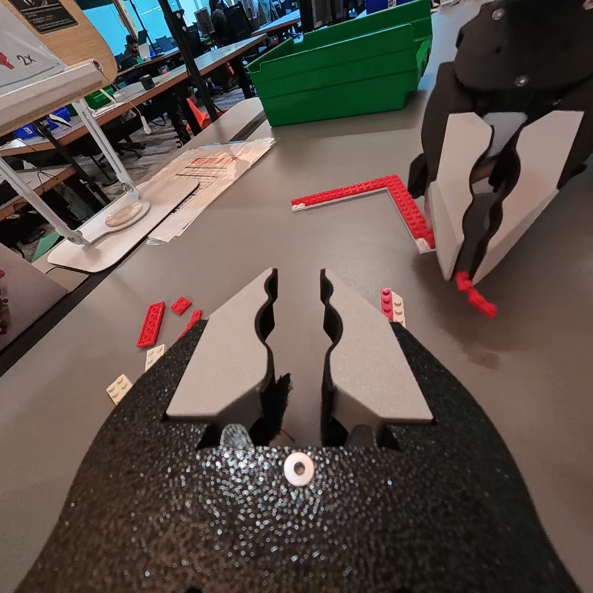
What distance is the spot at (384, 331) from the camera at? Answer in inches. 3.6 inches.
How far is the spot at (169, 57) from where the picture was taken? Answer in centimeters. 394.8 centimeters.
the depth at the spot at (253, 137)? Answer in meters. 0.515 meters.
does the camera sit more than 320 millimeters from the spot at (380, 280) No.
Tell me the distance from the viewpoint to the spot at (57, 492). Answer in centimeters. 16.5 centimeters.
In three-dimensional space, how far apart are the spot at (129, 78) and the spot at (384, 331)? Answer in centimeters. 659.1 centimeters.
